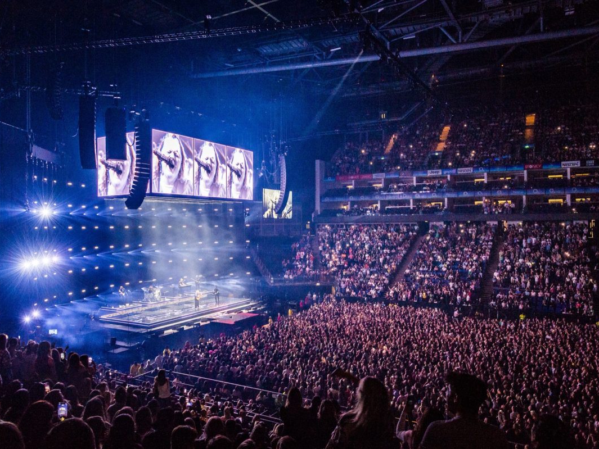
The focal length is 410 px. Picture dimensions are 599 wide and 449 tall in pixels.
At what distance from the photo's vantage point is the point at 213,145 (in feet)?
68.8

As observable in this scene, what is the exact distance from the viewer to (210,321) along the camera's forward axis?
63.2 ft

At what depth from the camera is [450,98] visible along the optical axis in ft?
114

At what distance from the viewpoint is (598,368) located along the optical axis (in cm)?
1096

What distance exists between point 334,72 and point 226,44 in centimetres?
867

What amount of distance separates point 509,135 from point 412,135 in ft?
24.5

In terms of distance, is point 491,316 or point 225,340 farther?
point 491,316

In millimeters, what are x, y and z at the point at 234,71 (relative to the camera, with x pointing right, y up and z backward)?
(-3129, 7396, -20020)

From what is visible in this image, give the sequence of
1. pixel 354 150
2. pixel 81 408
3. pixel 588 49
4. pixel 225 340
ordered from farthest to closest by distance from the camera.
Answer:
pixel 354 150
pixel 588 49
pixel 225 340
pixel 81 408

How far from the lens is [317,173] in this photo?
35.9 m

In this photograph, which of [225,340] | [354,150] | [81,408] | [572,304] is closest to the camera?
[81,408]

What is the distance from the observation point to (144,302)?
2178 centimetres

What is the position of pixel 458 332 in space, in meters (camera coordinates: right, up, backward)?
(5.49, -3.75, -14.41)

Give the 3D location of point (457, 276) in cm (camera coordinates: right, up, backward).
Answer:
(885, -290, -2336)

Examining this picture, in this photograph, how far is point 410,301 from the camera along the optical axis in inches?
874

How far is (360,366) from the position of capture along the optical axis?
11.0m

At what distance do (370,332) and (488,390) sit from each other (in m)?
4.80

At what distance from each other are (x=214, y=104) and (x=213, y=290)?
1119 cm

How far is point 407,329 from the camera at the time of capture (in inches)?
581

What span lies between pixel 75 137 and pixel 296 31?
1034 centimetres

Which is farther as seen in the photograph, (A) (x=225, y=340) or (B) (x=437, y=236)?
(B) (x=437, y=236)

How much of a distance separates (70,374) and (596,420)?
9.64 m

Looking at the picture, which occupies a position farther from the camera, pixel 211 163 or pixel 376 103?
pixel 376 103
